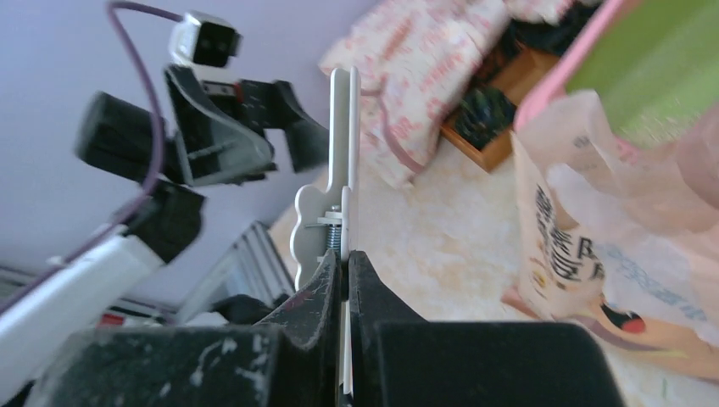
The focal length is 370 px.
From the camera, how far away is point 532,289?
33.0 cm

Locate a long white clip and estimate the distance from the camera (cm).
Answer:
(343, 161), 16.3 cm

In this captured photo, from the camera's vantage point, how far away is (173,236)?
0.379m

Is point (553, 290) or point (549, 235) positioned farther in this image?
point (553, 290)

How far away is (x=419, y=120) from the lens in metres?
0.521

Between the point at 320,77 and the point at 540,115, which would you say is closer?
the point at 540,115

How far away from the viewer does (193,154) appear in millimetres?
296

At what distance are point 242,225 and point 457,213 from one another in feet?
1.563

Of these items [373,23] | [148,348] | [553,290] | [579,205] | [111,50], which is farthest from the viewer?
[373,23]

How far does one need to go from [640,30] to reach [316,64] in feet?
1.604

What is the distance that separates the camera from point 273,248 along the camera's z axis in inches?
28.95

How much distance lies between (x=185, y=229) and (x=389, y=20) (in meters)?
0.460

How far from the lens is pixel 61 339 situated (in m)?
0.345

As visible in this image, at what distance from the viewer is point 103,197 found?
0.621 metres

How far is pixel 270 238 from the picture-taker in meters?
0.756

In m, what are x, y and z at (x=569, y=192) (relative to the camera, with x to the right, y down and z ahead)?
(0.116, -0.007, 0.201)

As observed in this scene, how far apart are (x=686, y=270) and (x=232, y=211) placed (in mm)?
731

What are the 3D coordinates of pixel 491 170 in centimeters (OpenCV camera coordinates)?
(19.2, -5.3, 53.5)
